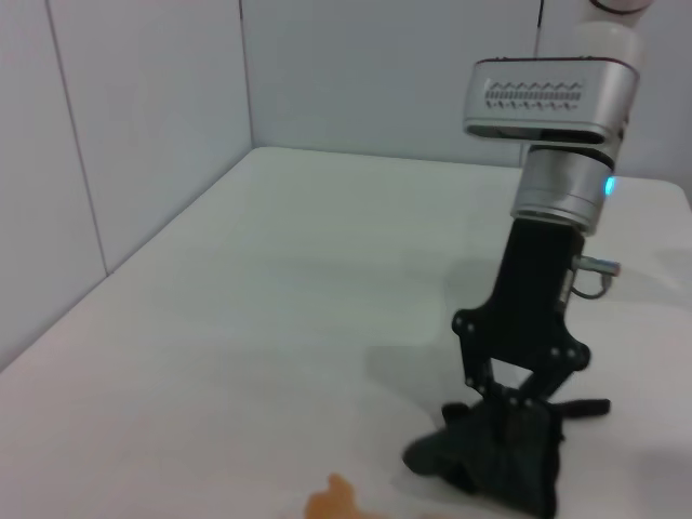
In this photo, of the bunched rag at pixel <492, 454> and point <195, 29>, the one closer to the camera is the bunched rag at pixel <492, 454>.
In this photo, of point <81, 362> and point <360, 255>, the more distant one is point <360, 255>.
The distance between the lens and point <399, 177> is 91 centimetres.
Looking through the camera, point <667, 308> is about 64 centimetres away.
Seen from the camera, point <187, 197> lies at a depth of 83 centimetres.
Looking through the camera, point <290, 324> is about 61 centimetres away.
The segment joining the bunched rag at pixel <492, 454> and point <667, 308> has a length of 32 centimetres.
